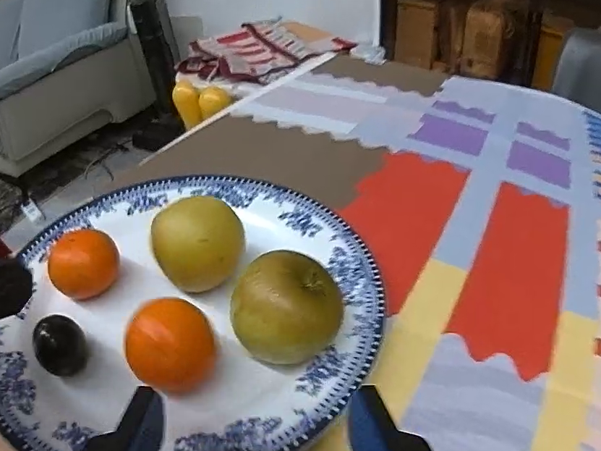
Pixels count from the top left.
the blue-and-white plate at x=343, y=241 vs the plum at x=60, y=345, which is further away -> The blue-and-white plate
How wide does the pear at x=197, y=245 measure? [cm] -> About 4.6 centimeters
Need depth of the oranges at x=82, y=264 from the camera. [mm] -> About 218 millimeters
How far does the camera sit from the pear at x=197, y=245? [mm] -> About 208 millimeters
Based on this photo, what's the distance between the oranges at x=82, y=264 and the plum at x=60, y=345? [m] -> About 0.047 meters
